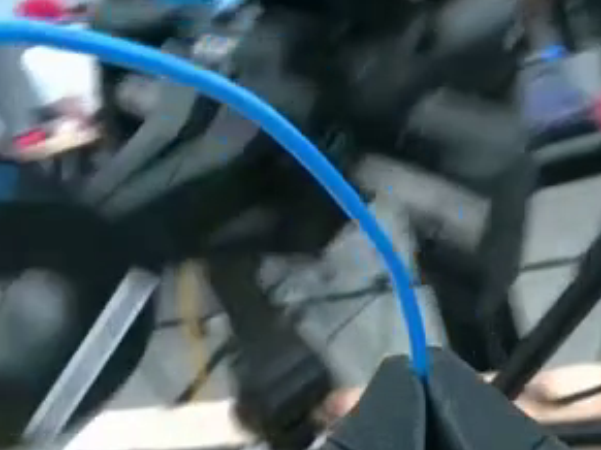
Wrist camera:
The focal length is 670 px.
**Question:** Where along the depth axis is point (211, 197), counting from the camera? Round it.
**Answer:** 20 centimeters.

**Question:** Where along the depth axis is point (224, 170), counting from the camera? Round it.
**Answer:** 21 centimeters.

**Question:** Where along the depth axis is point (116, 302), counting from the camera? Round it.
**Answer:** 17 centimeters.

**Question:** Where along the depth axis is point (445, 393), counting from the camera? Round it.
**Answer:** 8 centimeters.

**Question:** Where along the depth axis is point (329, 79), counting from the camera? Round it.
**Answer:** 23 centimeters.

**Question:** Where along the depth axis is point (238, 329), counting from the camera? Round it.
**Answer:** 61 centimeters.

